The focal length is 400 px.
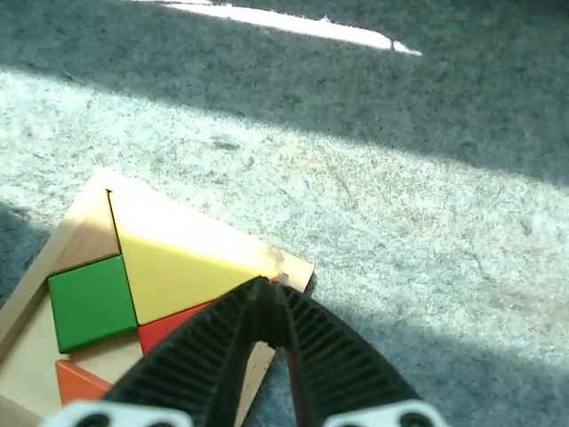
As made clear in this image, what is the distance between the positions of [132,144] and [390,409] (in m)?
0.192

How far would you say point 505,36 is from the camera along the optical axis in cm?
24.6

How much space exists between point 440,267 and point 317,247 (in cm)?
6.1

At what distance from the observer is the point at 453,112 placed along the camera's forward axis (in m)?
0.227

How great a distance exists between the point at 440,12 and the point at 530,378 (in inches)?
8.37

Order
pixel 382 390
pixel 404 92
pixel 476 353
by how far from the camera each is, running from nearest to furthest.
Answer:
pixel 382 390 → pixel 476 353 → pixel 404 92

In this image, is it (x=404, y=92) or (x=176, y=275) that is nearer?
(x=176, y=275)

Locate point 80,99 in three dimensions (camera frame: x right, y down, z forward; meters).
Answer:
(-0.121, -0.065, 0.227)

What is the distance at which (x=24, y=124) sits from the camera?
22.1 cm

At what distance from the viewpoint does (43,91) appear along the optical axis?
0.228 m

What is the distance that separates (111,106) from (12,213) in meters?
0.076

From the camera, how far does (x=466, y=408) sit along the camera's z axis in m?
0.178

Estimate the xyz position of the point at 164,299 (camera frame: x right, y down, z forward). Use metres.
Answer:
(-0.059, 0.039, 0.182)

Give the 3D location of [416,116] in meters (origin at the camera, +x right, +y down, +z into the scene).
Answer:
(0.068, -0.055, 0.226)

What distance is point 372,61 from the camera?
239mm

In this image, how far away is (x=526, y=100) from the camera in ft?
0.758

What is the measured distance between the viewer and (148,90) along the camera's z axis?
9.04 inches

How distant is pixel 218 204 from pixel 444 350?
0.426 feet

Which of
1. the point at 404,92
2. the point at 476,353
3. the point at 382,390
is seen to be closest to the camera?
the point at 382,390

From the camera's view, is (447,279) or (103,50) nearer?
(447,279)

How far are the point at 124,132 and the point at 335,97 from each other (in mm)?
119

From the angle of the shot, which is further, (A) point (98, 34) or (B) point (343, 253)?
(A) point (98, 34)

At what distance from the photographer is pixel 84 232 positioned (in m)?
0.194
